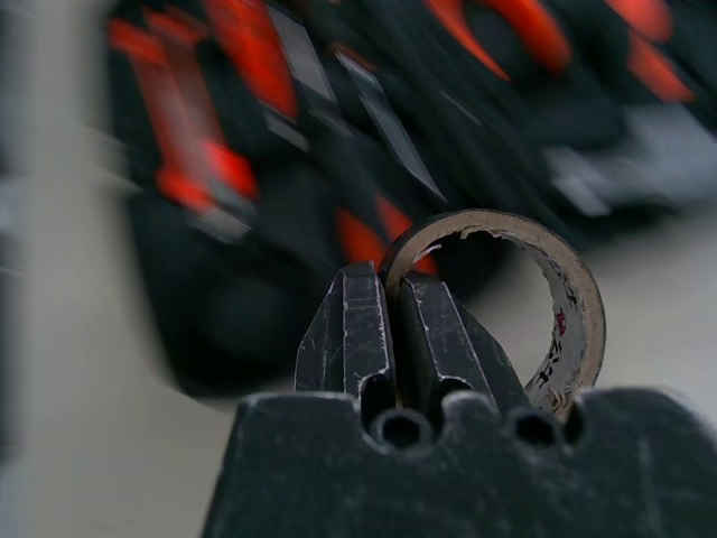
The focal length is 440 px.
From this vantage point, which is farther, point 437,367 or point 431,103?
point 431,103

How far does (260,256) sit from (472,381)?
0.390ft

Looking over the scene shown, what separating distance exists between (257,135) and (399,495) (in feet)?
0.555

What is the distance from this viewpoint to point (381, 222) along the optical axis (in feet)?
0.557

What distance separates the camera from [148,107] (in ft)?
0.677

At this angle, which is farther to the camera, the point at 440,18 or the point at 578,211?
the point at 440,18

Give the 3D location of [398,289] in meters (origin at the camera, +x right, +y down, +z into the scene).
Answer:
(0.009, 0.006, 0.094)

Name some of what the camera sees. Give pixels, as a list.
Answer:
- tape roll (539, 302)

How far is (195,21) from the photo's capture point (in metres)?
0.221

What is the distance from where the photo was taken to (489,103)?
179mm

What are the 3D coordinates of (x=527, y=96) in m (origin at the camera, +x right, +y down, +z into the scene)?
(0.070, -0.068, 0.182)

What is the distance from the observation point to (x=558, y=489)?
0.159 feet

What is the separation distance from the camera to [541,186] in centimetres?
16.6

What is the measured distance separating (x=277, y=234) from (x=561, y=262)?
10.2cm

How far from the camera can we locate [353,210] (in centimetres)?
17.3

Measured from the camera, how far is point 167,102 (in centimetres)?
20.5

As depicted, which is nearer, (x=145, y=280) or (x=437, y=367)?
(x=437, y=367)

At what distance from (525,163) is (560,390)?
0.096 meters
